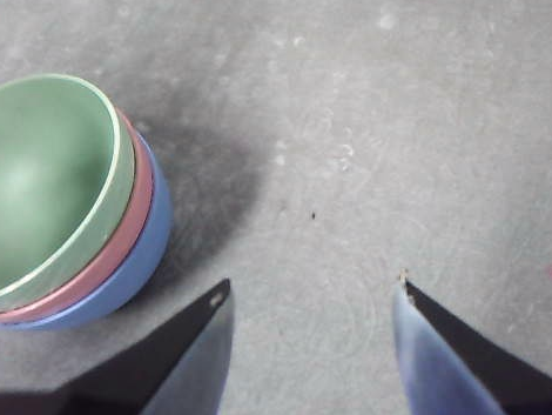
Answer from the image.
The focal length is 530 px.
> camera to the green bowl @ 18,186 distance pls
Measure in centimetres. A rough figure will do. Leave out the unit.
39
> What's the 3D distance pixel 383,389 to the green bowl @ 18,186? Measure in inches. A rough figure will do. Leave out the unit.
11
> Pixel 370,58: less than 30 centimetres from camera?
no
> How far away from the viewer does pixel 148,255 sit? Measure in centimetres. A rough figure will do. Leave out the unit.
33
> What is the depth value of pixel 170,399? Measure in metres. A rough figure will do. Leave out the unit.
0.09
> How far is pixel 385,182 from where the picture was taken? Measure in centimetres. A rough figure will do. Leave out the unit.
37
